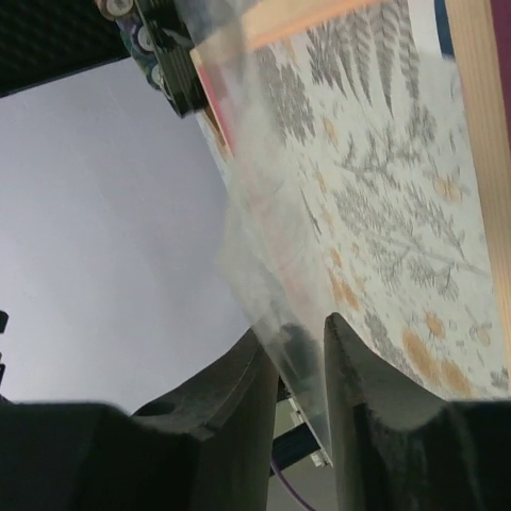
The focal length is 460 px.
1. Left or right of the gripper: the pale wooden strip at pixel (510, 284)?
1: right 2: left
1
